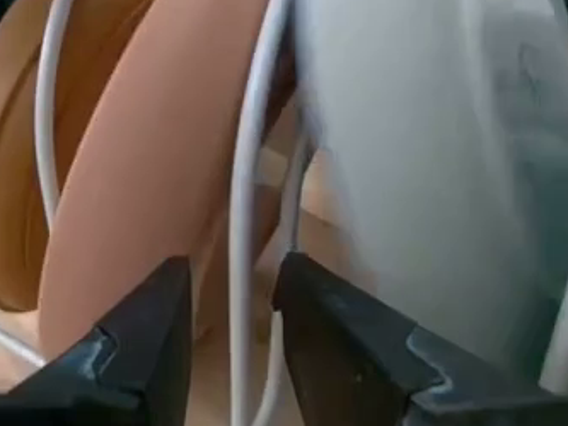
What is the distance between the camera and the point at (452,23), in cm? Answer: 12.2 centimetres.
Judge whether the point at (168,338) lies more than 3.1 centimetres away from the camera. Answer: Yes.
Measure the point at (236,196) to the point at (168,338), straight line. I need it in cm. Answer: 5.0 centimetres.
